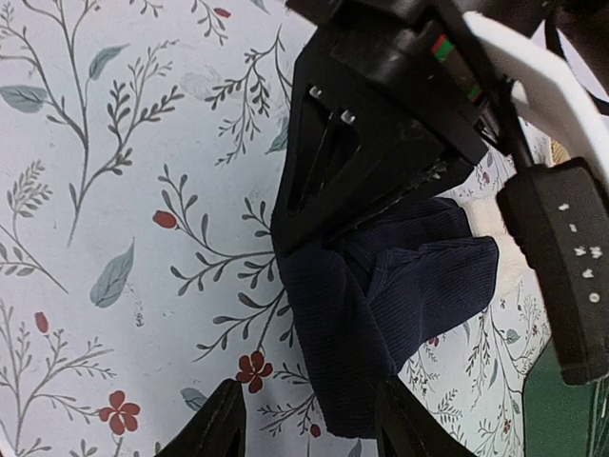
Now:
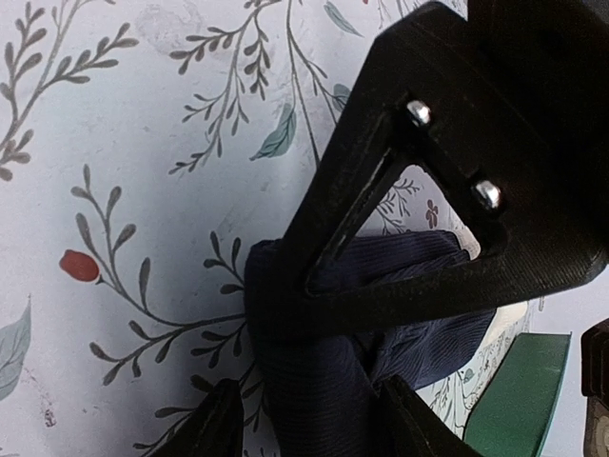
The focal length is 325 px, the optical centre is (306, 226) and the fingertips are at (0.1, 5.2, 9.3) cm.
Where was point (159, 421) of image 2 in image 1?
[215, 326]
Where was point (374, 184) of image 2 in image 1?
[330, 147]
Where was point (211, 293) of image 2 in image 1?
[249, 236]
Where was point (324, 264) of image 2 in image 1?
[307, 199]
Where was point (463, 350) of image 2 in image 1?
[479, 293]
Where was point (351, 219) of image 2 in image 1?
[323, 172]
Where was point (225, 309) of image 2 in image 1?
[260, 247]
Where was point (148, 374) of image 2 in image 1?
[208, 289]
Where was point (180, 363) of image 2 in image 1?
[230, 283]
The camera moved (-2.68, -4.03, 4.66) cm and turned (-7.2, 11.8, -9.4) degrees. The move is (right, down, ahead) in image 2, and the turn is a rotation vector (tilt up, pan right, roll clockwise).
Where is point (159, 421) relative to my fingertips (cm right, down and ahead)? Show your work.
Same point in image 1: (215, 326)
Lens distortion: too large to triangulate
Depth ~ 7.8 cm
Right of the camera ~ -4.4 cm
Down from the camera ~ 5.9 cm
Offset = (right, down, depth) - fingertips = (-4.4, 5.9, 7.8) - (0.1, 5.2, 9.3) = (-4.5, 0.7, -1.5) cm
Would closing now pinch that exact spot? maybe
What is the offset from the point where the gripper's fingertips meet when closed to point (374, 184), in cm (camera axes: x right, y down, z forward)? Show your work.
Same point in image 1: (330, 147)
Lens distortion: small
Without the rotation = (330, 147) rotated by (7.2, -11.8, 9.4) degrees = (279, 102)
Disparity in x = 279 - 374 = -95 px
Pixels from centre = 279 - 306 = -27 px
Depth = (focal length * move right - pixels from centre * move ahead) / disparity = (325 * (-2.68) - (-27) * 4.66) / (-95) = (-871 - (-125.82)) / (-95) = -745.18 / (-95) = 7.8 cm
Right of the camera = (x - centre x) * depth / focal length = (374 - 306) * 7.8 / 325 = 1.6 cm
Down from the camera = (y - centre y) * depth / focal length = (184 - 226) * 7.8 / 325 = -1.0 cm
Offset = (right, down, depth) - fingertips = (1.6, -1.0, 7.8) - (0.1, 5.2, 9.3) = (1.5, -6.2, -1.5) cm
Would closing now pinch that exact spot? no
